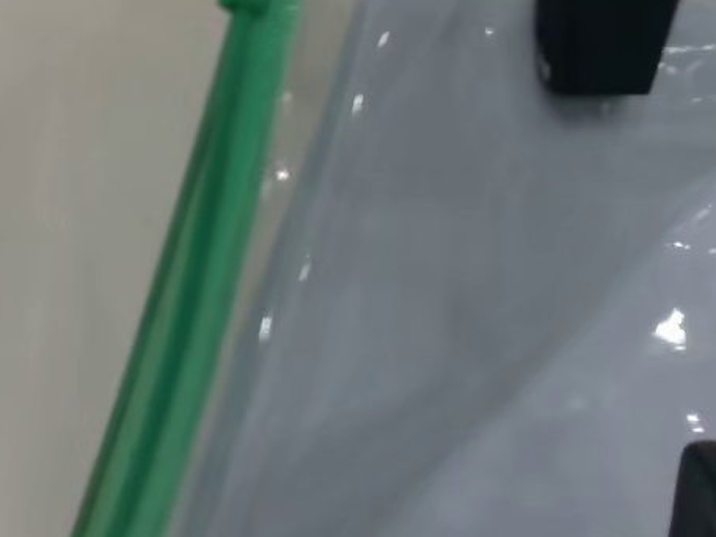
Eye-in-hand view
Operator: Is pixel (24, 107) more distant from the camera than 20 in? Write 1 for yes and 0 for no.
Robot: 0
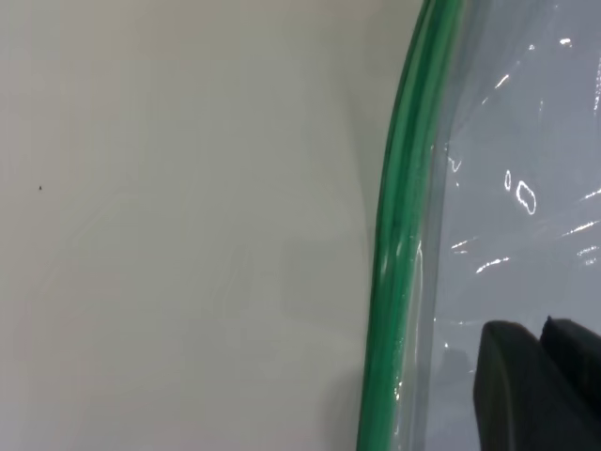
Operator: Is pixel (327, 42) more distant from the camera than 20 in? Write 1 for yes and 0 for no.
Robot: 0
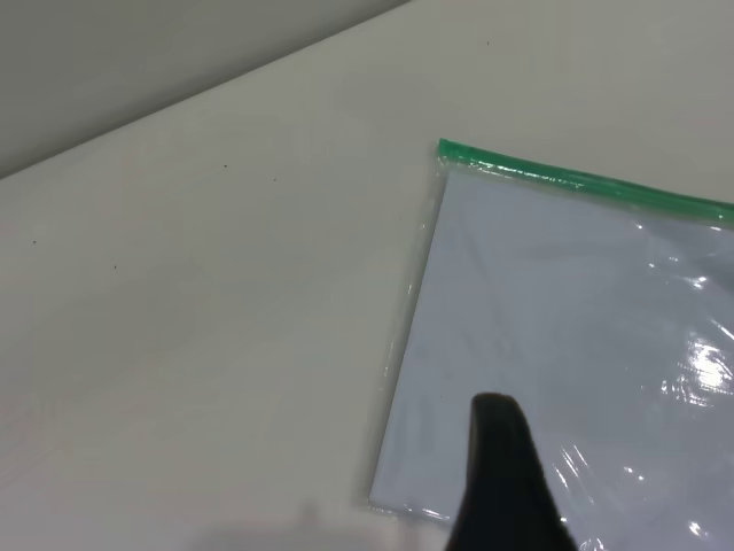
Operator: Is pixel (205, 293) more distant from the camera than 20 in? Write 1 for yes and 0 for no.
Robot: 0
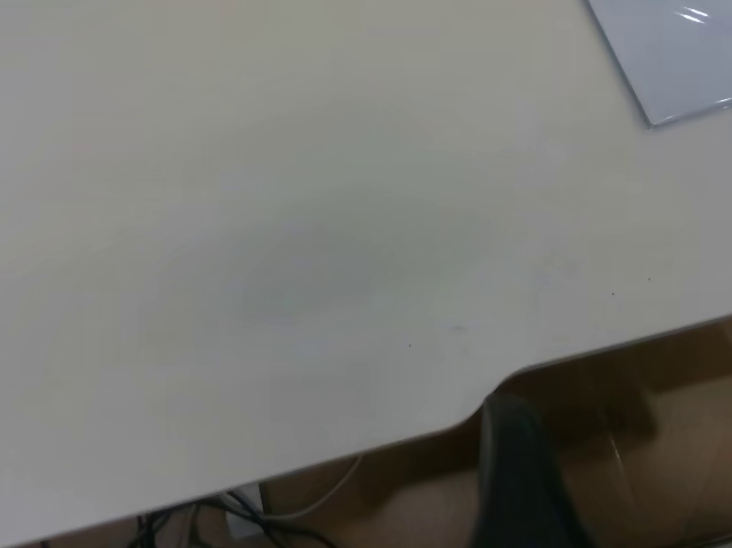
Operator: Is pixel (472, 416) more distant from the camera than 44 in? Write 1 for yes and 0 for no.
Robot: 0
